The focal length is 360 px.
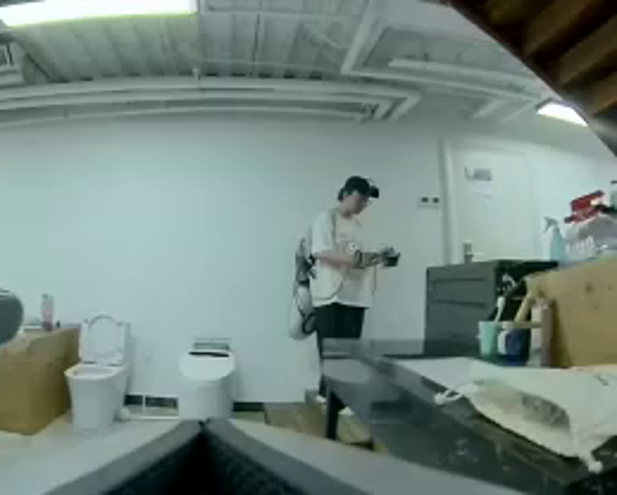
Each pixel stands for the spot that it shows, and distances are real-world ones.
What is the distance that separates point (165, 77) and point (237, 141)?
0.810 meters

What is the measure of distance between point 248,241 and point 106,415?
170.6cm

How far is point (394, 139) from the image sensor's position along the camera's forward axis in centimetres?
331.8

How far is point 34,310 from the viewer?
2374mm

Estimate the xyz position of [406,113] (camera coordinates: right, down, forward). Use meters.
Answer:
(0.960, -1.254, 3.384)

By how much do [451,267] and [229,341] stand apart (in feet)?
5.892

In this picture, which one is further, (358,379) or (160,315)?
(160,315)

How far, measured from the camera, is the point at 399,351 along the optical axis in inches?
44.89

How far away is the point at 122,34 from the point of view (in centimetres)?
219.7

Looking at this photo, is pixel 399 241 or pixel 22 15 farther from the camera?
pixel 399 241

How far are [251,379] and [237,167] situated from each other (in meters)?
1.748

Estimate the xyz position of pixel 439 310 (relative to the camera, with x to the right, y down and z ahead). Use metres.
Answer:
(0.617, 0.290, 1.711)

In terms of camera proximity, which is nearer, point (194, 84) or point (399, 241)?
point (194, 84)

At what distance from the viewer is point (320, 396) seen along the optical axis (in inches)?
108.35

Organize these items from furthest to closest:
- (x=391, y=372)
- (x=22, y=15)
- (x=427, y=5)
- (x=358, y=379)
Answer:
(x=427, y=5) → (x=22, y=15) → (x=358, y=379) → (x=391, y=372)

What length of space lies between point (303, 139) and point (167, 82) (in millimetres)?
1250

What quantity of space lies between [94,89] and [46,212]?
3.752ft

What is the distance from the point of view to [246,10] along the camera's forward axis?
76.32 inches

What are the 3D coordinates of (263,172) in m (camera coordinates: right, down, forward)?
(-0.364, -0.632, 2.980)

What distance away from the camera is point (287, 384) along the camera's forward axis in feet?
9.271

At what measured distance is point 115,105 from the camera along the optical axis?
266.9 centimetres

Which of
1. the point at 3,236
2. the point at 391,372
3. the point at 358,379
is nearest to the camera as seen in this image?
the point at 391,372

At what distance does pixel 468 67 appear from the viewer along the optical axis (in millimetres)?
2631
